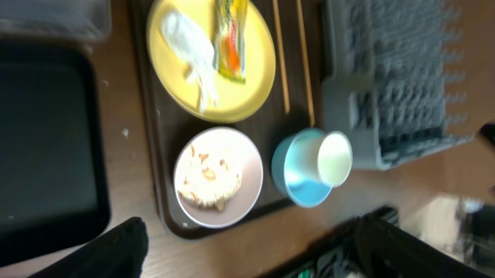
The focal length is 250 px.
Q: Would the gripper have to move left or right to meet the plate at pixel (241, 96)? Reply in plain English.
A: From what I can see, left.
Q: Relative to the TCP, is the black tray at pixel (54, 198) off to the right? (yes/no)
A: no
Q: Which one is the hand closer to, the brown tray at pixel (288, 113) or the white bowl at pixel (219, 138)? Reply in plain English.
A: The white bowl — that one's closer.
Q: Along the gripper's forward direction, how far do the fingertips have left to the black tray at pixel (54, 198)? Reply in plain English.
A: About 12.9 centimetres, forward only.
